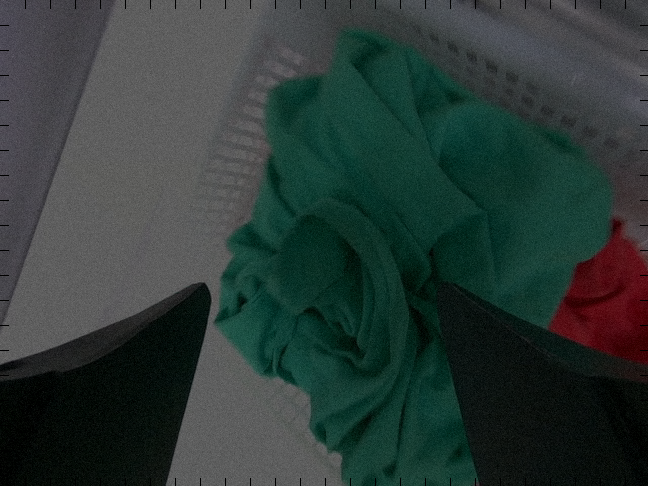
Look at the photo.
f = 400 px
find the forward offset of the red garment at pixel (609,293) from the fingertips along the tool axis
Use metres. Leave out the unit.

0.035

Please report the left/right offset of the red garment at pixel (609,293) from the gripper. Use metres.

0.156 to the right

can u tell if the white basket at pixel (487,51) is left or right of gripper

right

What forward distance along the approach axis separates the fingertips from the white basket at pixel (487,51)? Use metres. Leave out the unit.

0.102

